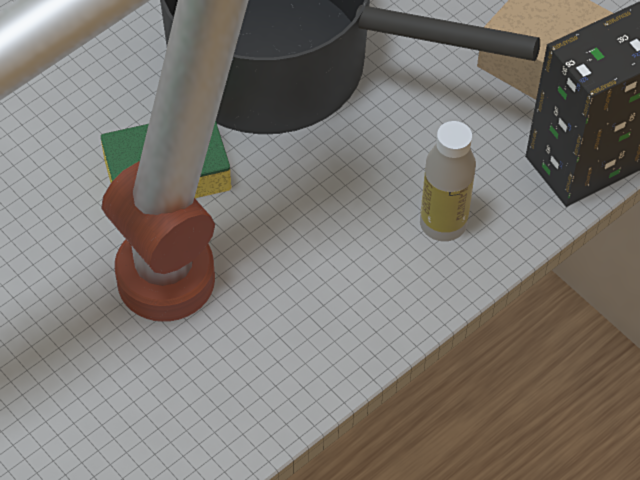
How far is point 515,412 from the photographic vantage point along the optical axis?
7.673ft

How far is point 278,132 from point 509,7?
0.255 meters

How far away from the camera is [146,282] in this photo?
146.1 centimetres

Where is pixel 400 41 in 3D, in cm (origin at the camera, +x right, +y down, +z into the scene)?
(8.1, -19.9, 166.2)

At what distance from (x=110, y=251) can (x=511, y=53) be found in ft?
1.330

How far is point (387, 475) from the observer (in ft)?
7.491

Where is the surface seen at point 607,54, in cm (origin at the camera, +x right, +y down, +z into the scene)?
(24.9, -16.1, 143.9)

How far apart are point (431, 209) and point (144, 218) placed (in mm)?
272

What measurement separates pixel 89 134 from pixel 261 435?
363 mm

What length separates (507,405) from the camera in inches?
92.32

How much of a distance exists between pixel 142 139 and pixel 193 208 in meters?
0.180

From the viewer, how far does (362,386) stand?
1.446 meters

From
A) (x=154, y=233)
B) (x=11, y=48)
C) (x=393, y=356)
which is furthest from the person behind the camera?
(x=393, y=356)

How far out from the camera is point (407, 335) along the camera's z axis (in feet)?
4.838

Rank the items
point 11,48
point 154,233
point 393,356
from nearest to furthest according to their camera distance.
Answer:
1. point 11,48
2. point 154,233
3. point 393,356

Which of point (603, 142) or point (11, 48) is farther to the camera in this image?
point (603, 142)

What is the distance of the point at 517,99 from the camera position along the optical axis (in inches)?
63.88

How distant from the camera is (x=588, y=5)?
1.613 m

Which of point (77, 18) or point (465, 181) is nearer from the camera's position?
point (77, 18)

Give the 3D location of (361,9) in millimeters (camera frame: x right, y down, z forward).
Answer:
(38, -213, 1533)

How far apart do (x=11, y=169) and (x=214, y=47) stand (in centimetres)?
39.1

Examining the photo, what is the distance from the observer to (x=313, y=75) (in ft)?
5.037
